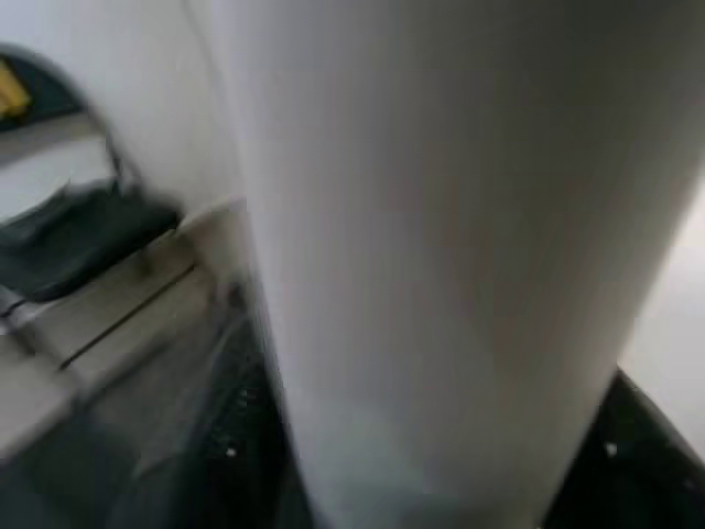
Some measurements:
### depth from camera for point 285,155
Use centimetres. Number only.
5

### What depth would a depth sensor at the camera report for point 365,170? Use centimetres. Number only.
5

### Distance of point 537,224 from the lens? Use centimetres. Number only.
5

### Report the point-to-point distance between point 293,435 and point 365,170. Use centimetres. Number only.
4

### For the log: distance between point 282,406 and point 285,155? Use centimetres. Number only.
4

